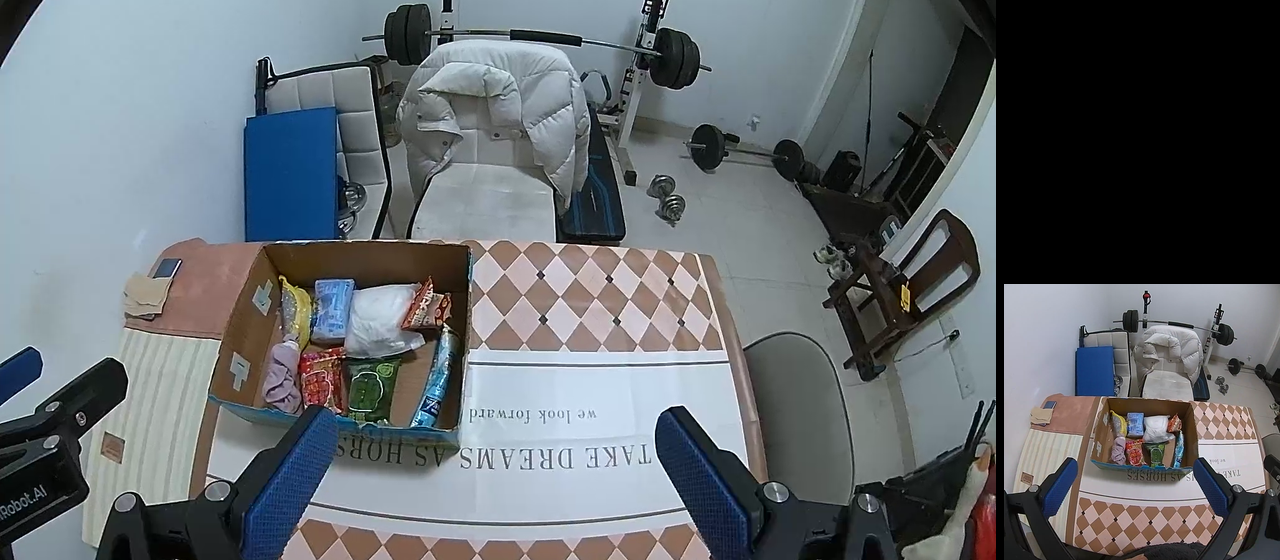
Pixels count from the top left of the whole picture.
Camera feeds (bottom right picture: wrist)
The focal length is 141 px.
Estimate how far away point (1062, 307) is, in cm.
62.6
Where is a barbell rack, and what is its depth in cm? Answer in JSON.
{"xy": [1177, 324], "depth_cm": 146.0}
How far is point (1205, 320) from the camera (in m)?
1.531
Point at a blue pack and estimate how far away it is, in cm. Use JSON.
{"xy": [1134, 424], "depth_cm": 54.5}
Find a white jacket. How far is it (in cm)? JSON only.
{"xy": [1168, 353], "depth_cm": 110.7}
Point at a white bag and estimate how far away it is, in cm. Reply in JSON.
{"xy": [1155, 428], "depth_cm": 51.3}
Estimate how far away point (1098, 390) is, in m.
1.027
